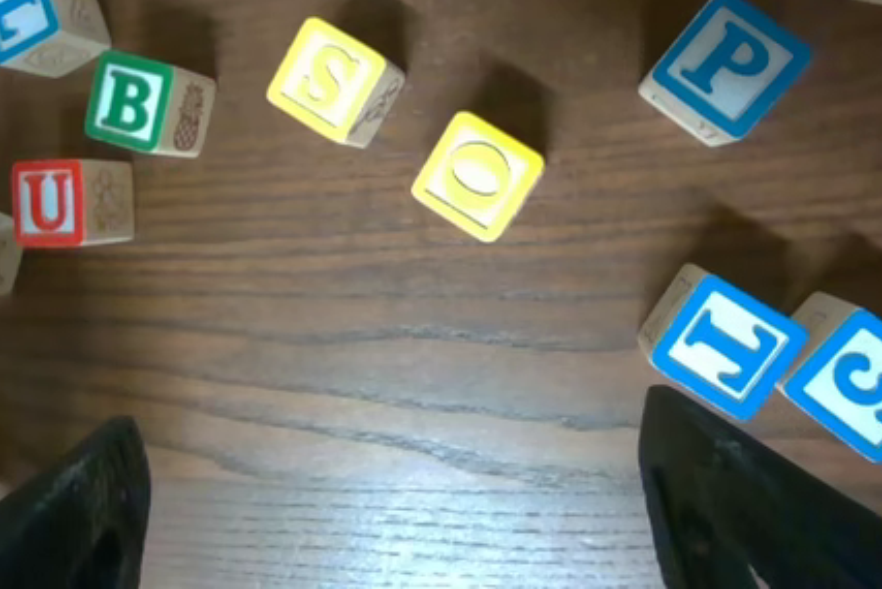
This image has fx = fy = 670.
- If you push the green block at (135, 79) sideways from its right side, as seen from the camera, does it move toward the gripper or away from the gripper? Answer in JSON.
- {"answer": "away from the gripper"}
- If a caption for this image read 'the green block at (135, 79) is on the right, the yellow cube at (484, 168) is on the left', would the caption contain an error? Answer in JSON.
- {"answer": "yes"}
- To grab the yellow cube at (484, 168) from the side while staying clear of the red-lettered wooden cube at (71, 193), approach from its left or right side, camera's view? Answer in JSON.
- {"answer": "right"}
- With y measured upward from the image's bottom edge, which of the green block at (135, 79) or the yellow cube at (484, 168) comes first when sorting by y descending? Answer in JSON.
- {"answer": "the green block"}
